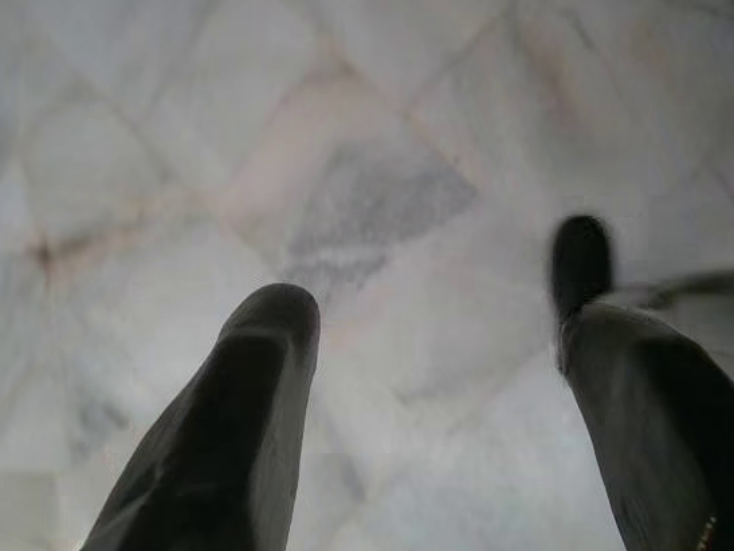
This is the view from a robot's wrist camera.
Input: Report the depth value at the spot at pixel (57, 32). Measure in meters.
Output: 0.809 meters.
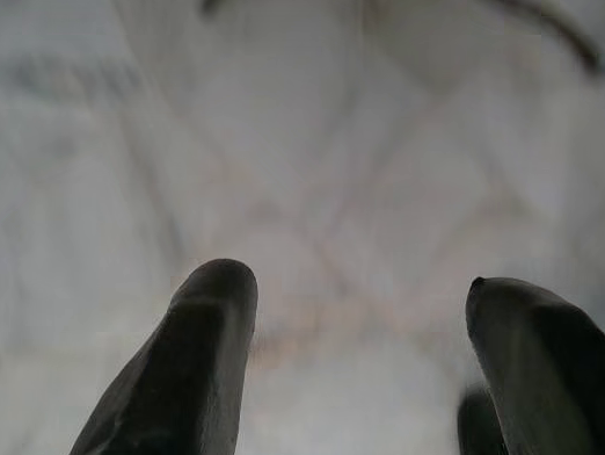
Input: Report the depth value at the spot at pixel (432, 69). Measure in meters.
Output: 0.810 meters.
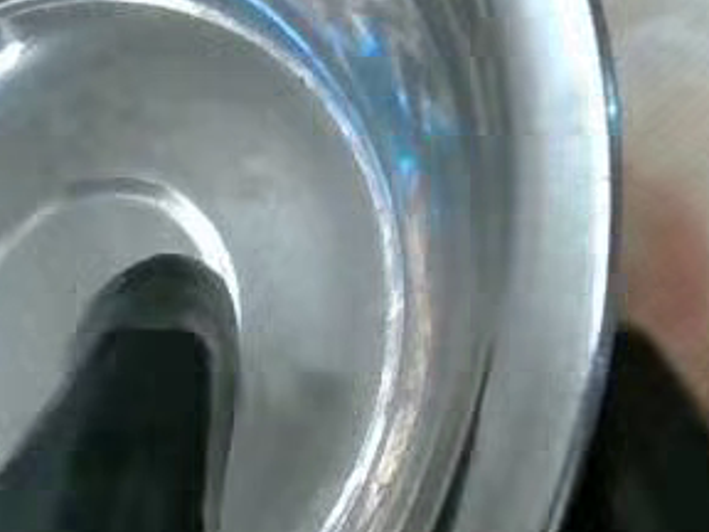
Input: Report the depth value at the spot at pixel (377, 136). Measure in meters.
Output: 0.115 meters.
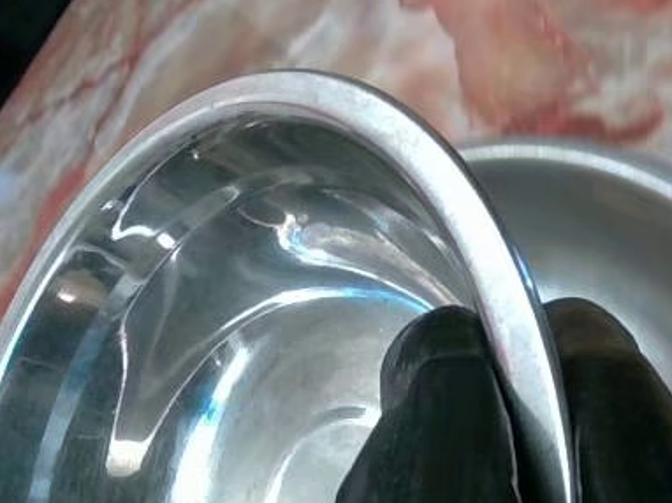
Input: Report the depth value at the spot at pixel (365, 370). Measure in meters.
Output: 0.140 meters.
